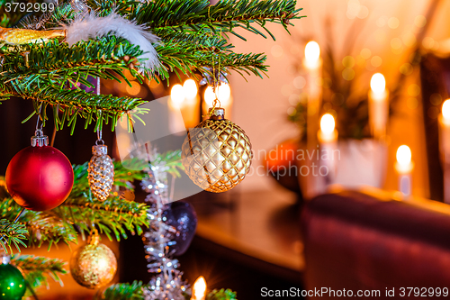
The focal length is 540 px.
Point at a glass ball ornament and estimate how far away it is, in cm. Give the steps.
Position in the image: (217, 153)
Opposite edges: (216, 192), (217, 107)
Apparent size = √((217 - 216)² + (192 - 107)²) = 85 px
Physical size ≈ 7.5 cm
Distance = focal length × physical size / apparent size = 540 × 7.5 / 85 = 47.6 cm
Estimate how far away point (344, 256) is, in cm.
76.2
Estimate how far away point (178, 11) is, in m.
0.458
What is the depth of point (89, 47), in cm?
39.4
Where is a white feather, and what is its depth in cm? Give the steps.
Position in the image: (119, 30)
Opposite edges: (72, 22), (157, 42)
Apparent size = √((157 - 72)² + (42 - 22)²) = 87 px
Physical size ≈ 7.0 cm
Distance = focal length × physical size / apparent size = 540 × 7.0 / 87 = 43.4 cm
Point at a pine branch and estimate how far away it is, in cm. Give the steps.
Position in the image: (207, 59)
Opposite edges: (160, 56), (266, 66)
Apparent size = √((266 - 160)² + (66 - 56)²) = 106 px
Physical size ≈ 9.7 cm
Distance = focal length × physical size / apparent size = 540 × 9.7 / 106 = 49.4 cm
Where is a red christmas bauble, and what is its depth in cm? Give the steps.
Position in the image: (40, 177)
Opposite edges: (6, 182), (73, 174)
Apparent size = √((73 - 6)² + (182 - 174)²) = 67 px
Physical size ≈ 5.9 cm
Distance = focal length × physical size / apparent size = 540 × 5.9 / 67 = 47.6 cm
